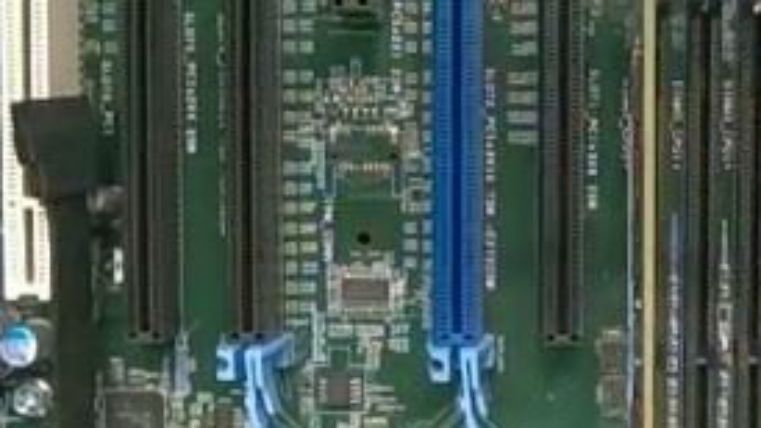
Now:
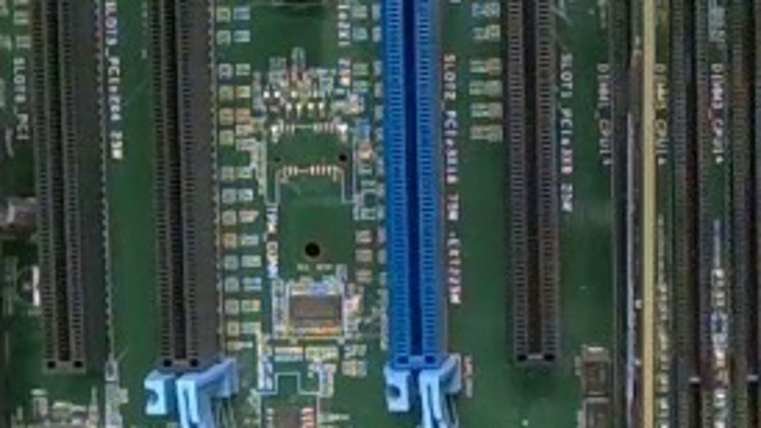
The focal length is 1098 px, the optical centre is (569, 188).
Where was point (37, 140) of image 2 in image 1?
[124, 135]
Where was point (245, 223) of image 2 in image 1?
[304, 213]
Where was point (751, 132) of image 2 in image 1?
[756, 142]
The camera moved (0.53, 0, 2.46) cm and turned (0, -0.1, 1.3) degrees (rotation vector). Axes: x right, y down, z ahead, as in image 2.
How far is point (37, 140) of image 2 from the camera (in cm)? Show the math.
In image 1: (124, 135)
Lens distortion: small
With the camera's turn undone = (124, 135) rotated by (0, 0.1, -1.3) degrees = (125, 145)
Shift in x = 125 - 37 = 88 px
Pixels from centre = 125 - 569 = -444 px
Depth = (focal length * move right - pixels from centre * move ahead) / shift = (1098 * 0.53 - (-444) * 2.46) / 88 = (581.94 - (-1092.24)) / 88 = 1674.18 / 88 = 19.0 cm
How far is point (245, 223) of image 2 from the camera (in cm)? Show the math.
In image 1: (304, 213)
Lens distortion: small
With the camera's turn undone = (304, 213) rotated by (0, 0.1, -1.3) degrees = (307, 219)
Shift in x = 307 - 245 = 62 px
Pixels from centre = 307 - 569 = -262 px
Depth = (focal length * move right - pixels from centre * move ahead) / shift = (1098 * 0.53 - (-262) * 2.46) / 62 = (581.94 - (-644.52)) / 62 = 1226.46 / 62 = 19.8 cm
